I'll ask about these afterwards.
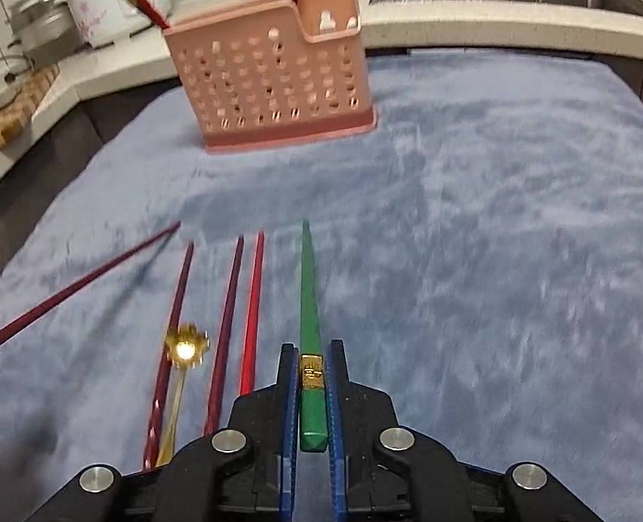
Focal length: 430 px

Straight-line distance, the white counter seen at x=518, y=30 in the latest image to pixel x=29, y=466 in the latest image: 0.718 m.
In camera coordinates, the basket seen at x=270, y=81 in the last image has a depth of 0.374 m.
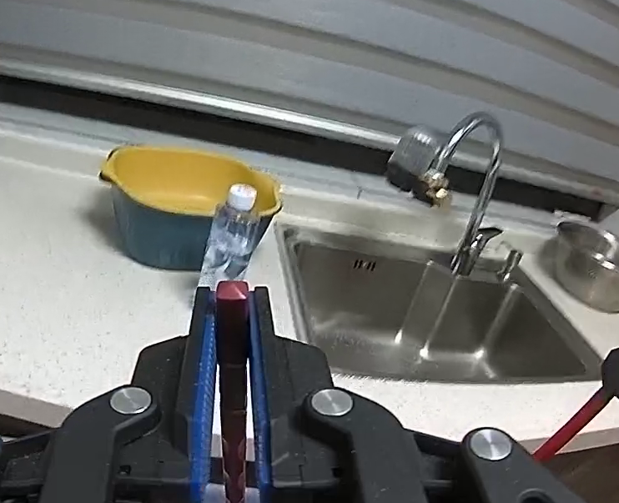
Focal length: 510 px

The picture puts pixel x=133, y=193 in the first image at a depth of 0.418 m.
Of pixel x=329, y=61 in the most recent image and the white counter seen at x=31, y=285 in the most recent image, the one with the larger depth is pixel x=329, y=61 in the most recent image.
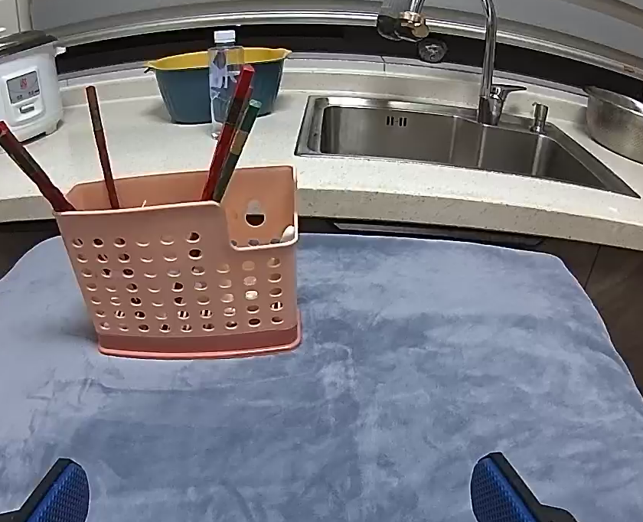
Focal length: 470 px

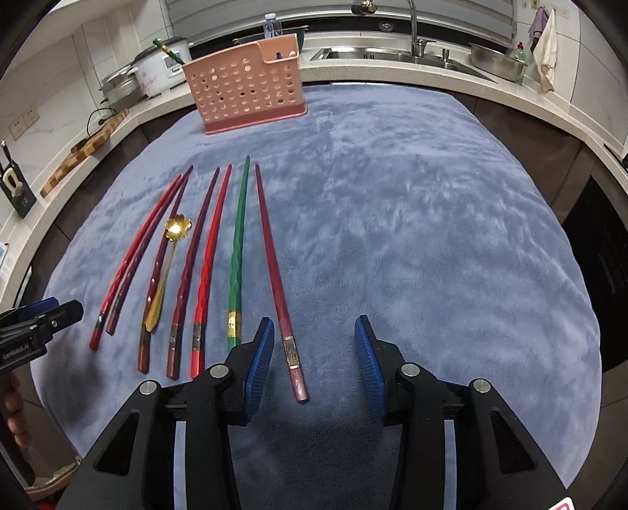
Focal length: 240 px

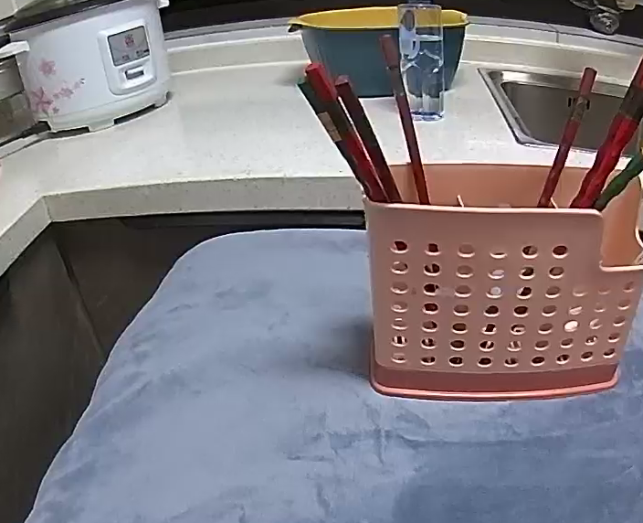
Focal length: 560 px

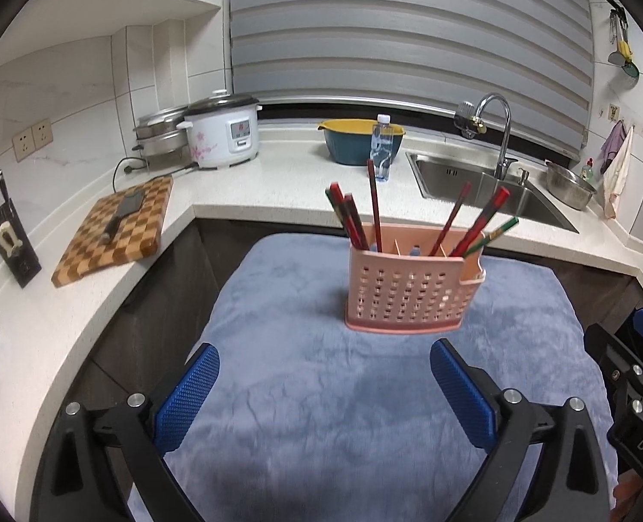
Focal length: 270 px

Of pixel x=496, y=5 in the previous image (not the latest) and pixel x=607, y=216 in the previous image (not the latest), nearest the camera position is pixel x=607, y=216 in the previous image (not the latest).
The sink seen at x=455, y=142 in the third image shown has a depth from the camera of 1.038 m.
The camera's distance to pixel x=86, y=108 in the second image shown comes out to 0.949 m.
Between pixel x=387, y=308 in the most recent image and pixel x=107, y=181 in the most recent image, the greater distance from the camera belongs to pixel x=107, y=181 in the most recent image.
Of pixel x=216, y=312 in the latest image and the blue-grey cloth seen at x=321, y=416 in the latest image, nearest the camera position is the blue-grey cloth seen at x=321, y=416 in the latest image.
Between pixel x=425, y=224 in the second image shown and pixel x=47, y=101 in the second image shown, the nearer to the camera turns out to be pixel x=47, y=101 in the second image shown.
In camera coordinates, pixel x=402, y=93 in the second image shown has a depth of 1.008 m.
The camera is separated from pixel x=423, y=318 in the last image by 0.355 m.
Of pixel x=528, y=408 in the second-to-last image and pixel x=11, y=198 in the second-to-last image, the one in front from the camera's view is pixel x=528, y=408 in the second-to-last image.
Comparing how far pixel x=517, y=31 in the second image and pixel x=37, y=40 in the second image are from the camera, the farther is pixel x=517, y=31 in the second image.
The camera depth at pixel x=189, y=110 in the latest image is 0.654 m.
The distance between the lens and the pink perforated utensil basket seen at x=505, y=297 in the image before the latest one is 0.326 m.
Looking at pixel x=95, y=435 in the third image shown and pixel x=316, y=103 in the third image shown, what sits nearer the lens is pixel x=95, y=435 in the third image shown.
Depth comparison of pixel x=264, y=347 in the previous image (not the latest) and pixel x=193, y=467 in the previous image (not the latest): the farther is pixel x=264, y=347 in the previous image (not the latest).
